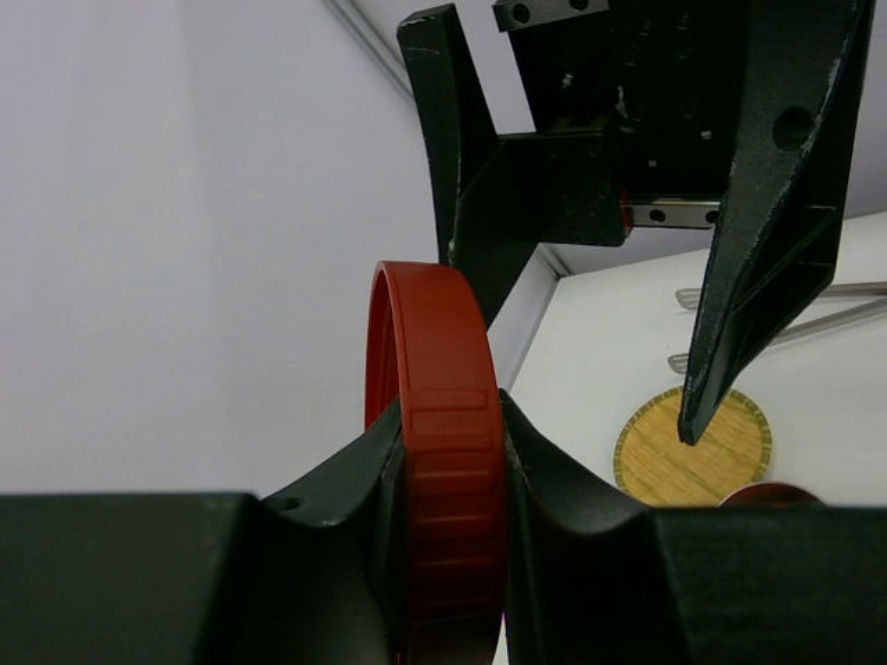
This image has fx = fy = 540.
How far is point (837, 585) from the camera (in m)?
0.030
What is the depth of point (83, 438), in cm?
54.6
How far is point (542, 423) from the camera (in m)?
0.820
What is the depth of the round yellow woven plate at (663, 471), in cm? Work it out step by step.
Real span ≈ 17.2 cm
Edges: (617, 446), (769, 446)
Span in the image = 769 − 617 = 152 px
Distance from the camera = focal length × real span ÷ span in the image = 540 × 17.2 ÷ 152 = 61.1 cm
